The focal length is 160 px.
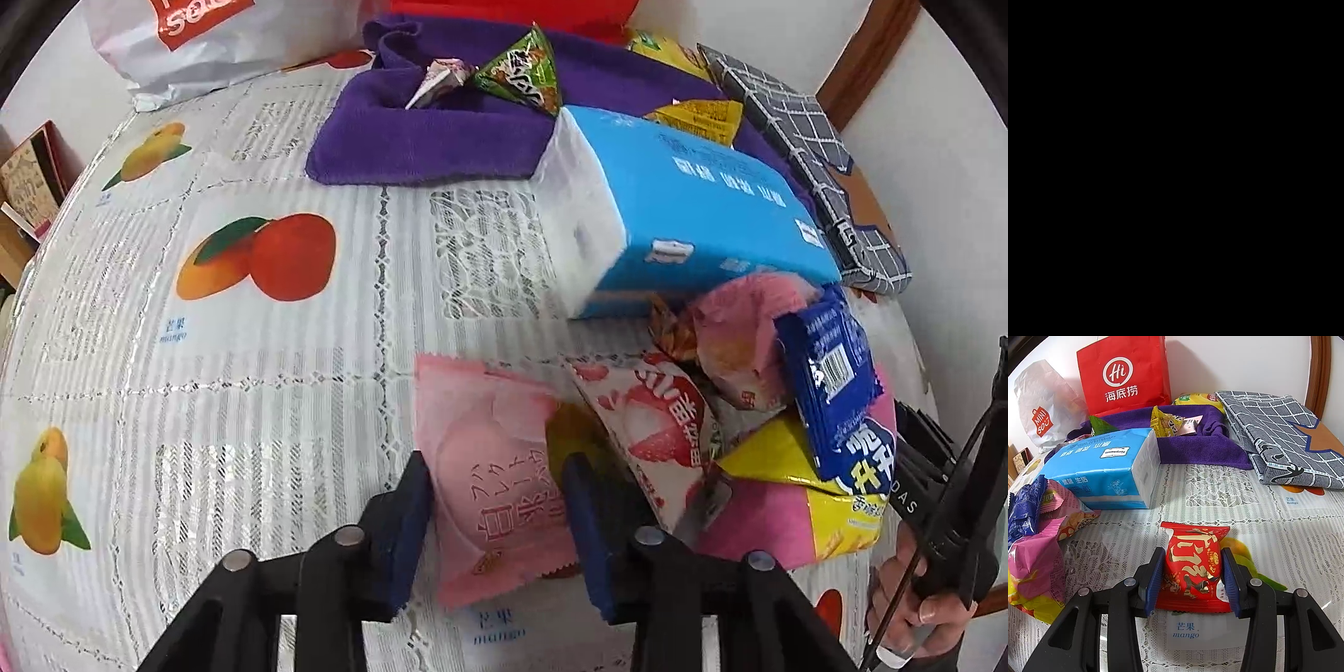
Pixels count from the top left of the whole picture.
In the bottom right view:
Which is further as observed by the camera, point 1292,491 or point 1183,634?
point 1292,491

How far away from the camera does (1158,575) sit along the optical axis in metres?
0.088

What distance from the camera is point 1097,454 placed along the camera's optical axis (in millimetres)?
138

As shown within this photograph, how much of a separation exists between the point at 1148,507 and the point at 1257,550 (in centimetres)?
11.2

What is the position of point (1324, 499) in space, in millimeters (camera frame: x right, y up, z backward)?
(197, 9, -143)

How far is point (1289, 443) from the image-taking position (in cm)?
19.4

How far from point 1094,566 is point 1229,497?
15.1 centimetres

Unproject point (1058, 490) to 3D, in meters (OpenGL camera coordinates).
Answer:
(-0.110, 0.014, -0.119)

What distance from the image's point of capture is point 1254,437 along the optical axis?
0.565ft

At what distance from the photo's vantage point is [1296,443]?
205 millimetres

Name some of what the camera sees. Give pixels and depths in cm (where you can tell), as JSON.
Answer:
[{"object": "red paper bag", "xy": [1125, 375]}, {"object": "folded grey checked cloth", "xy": [1288, 437], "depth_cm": 21.5}, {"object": "white bag", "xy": [1042, 411]}, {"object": "red snack packet", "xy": [1193, 569], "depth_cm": 9.3}]

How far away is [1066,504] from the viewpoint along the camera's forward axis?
0.411ft

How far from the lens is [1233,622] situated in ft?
0.263

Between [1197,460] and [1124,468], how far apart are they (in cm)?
11.2

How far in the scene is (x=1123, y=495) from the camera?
14.4 cm

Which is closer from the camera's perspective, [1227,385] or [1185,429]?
[1185,429]

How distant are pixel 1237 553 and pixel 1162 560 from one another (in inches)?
2.47

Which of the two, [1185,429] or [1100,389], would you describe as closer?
[1185,429]
